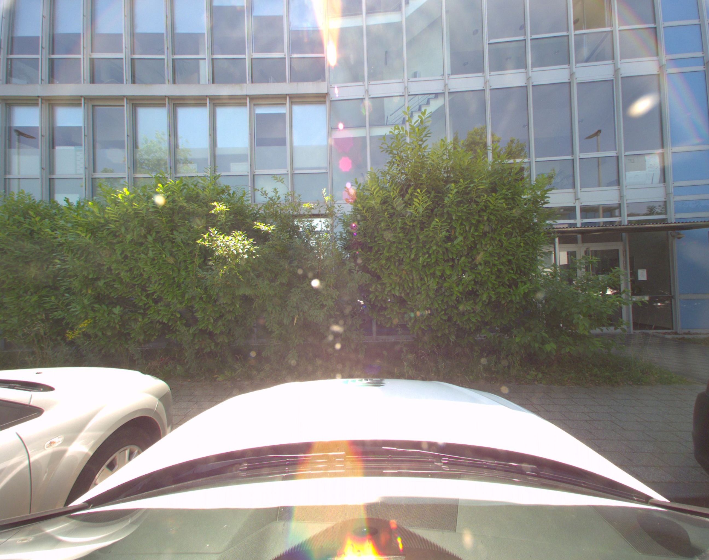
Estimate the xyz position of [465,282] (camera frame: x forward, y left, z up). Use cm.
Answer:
(382, -154, -6)

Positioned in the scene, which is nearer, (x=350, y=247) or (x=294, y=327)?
(x=294, y=327)

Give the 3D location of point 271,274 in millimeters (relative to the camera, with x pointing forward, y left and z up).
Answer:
(3666, 1219, 58)

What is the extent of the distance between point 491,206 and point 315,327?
3062mm

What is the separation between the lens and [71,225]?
466cm

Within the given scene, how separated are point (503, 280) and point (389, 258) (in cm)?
176

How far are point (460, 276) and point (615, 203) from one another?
7.29 m

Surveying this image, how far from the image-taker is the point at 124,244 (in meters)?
3.85

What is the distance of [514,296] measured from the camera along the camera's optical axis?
375cm

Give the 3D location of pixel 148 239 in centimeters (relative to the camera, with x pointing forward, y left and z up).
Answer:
(400, 318, 58)

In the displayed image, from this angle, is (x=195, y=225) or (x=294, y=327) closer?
(x=294, y=327)

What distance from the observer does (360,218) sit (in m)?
4.31

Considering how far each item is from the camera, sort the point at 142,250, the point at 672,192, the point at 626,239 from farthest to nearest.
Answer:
the point at 626,239 → the point at 672,192 → the point at 142,250

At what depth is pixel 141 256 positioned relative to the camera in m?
4.00

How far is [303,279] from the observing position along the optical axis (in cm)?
424

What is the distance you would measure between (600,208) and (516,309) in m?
6.74

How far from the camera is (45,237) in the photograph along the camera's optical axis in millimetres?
4528

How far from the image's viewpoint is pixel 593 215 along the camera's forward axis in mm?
9070

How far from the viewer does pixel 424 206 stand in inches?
143

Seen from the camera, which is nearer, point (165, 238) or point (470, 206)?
point (470, 206)

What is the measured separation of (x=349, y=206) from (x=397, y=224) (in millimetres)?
834

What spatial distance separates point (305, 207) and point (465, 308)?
2714mm

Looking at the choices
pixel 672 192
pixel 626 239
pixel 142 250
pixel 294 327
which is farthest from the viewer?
pixel 626 239
